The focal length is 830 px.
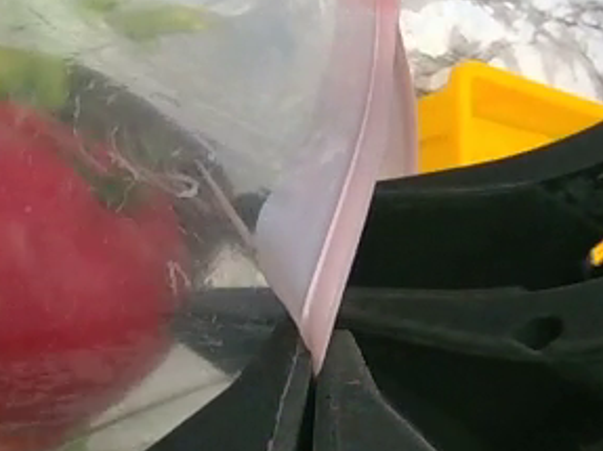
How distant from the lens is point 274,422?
0.096 meters

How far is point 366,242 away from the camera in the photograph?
0.204 m

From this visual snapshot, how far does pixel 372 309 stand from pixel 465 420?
0.033 metres

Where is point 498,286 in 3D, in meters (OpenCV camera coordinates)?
(0.050, 0.015, 0.205)

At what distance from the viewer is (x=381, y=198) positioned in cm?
19.7

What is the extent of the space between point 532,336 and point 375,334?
3.1cm

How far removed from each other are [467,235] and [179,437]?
12.2 centimetres

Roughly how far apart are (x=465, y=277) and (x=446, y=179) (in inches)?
1.01

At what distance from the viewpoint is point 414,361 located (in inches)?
6.59

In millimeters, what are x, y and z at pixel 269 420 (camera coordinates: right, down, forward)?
(-4, 23, 97)

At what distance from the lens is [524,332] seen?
15.1cm

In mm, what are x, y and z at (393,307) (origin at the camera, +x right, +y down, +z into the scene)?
(19, 16, 164)

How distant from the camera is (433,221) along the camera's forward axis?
198 mm

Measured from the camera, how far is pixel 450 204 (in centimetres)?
19.5

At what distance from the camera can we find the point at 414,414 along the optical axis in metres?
0.174

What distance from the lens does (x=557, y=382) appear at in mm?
159
